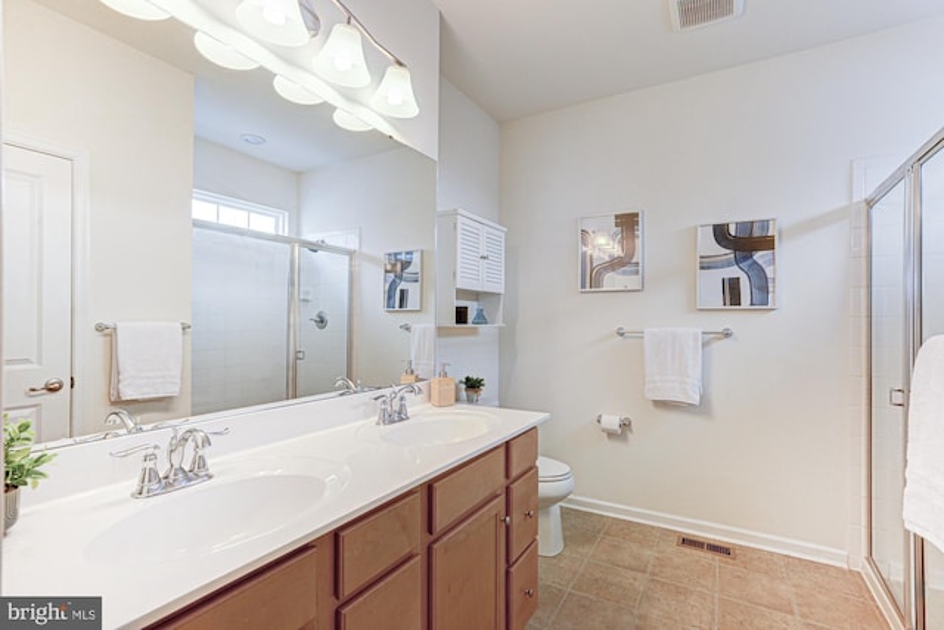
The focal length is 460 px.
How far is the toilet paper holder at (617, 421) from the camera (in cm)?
268.2
